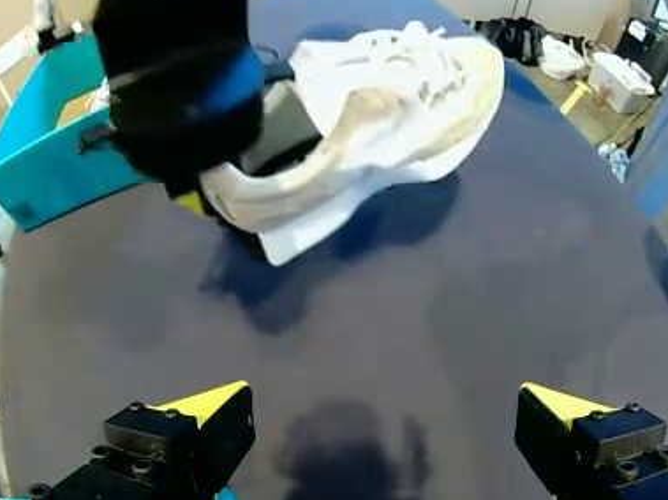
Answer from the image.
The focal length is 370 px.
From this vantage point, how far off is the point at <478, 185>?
About 45.4 cm.
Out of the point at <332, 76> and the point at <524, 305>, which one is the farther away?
The point at <524, 305>.
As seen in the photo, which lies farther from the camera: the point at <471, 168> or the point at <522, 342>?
The point at <471, 168>.
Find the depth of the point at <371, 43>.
About 26.8 cm.
